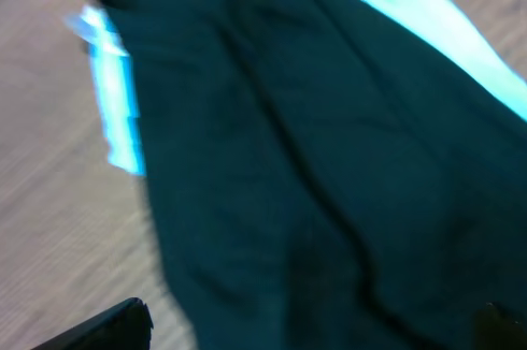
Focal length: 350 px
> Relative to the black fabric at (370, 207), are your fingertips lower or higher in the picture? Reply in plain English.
The fingertips are lower in the picture.
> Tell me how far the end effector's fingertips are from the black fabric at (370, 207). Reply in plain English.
The black fabric lies roughly 10.0 centimeters from the fingertips.
